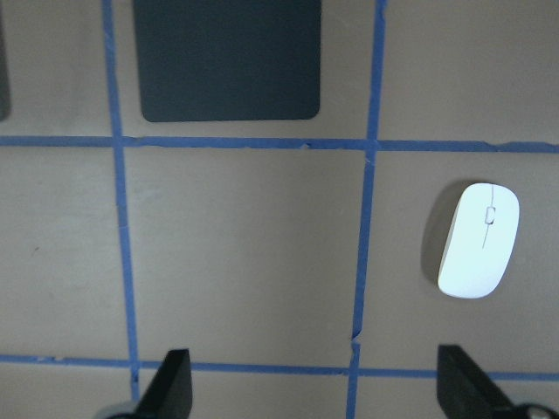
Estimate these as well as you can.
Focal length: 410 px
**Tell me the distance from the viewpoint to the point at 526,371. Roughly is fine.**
~43 centimeters.

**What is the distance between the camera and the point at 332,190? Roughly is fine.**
~39 centimeters.

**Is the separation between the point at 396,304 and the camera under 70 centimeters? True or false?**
True.

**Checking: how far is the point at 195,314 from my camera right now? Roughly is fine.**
~43 centimeters.

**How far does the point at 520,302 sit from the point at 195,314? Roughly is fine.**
~33 centimeters.

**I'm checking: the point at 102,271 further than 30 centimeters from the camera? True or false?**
True.

